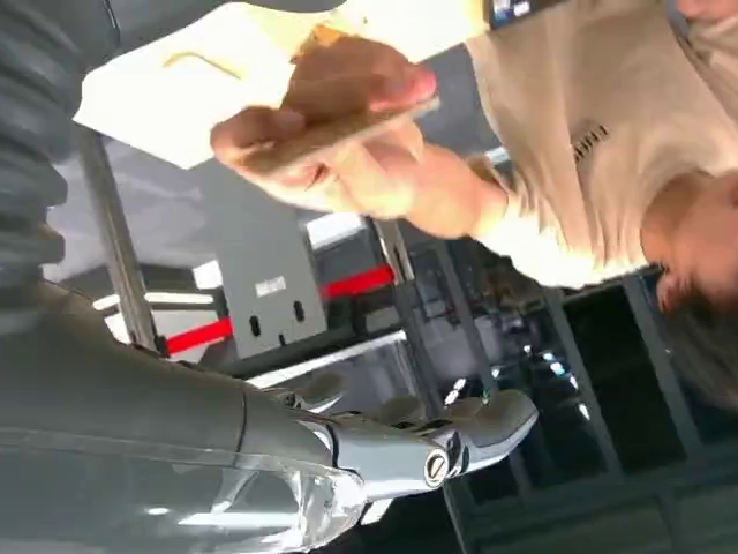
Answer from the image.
**Question:** The surface at (231, 104) or the surface at (286, 278), farther from camera? Answer in JSON.
**Answer:** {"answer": "surface at (286, 278)"}

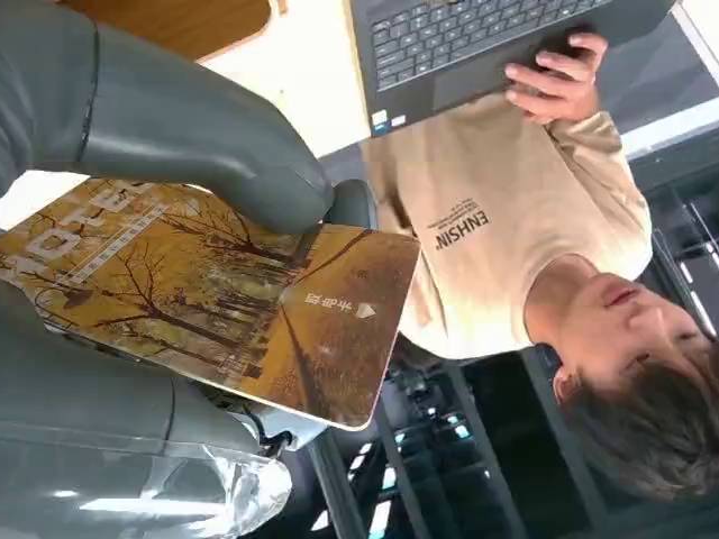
**Question:** The surface at (525, 157) or the surface at (510, 74), farther from camera? Answer in JSON.
**Answer:** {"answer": "surface at (525, 157)"}

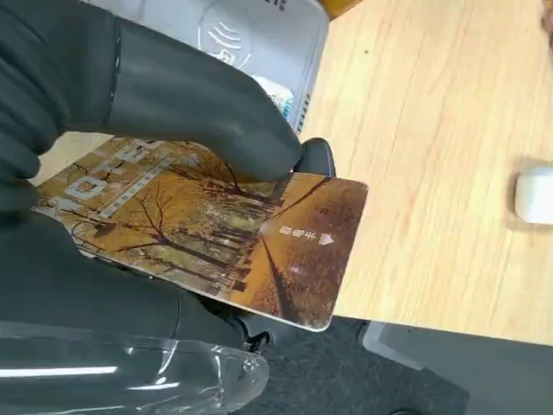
**Question:** The surface at (333, 118) or the surface at (402, 223), farther from camera? Answer in JSON.
**Answer:** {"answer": "surface at (402, 223)"}

